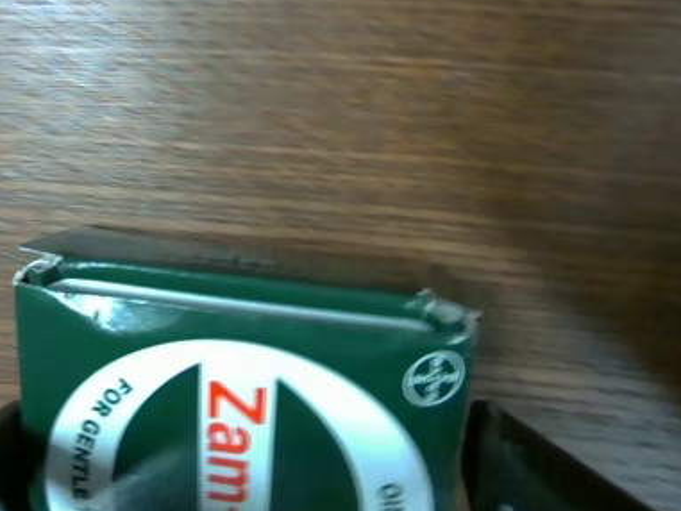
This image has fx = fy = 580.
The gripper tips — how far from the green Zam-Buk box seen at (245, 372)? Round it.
3cm
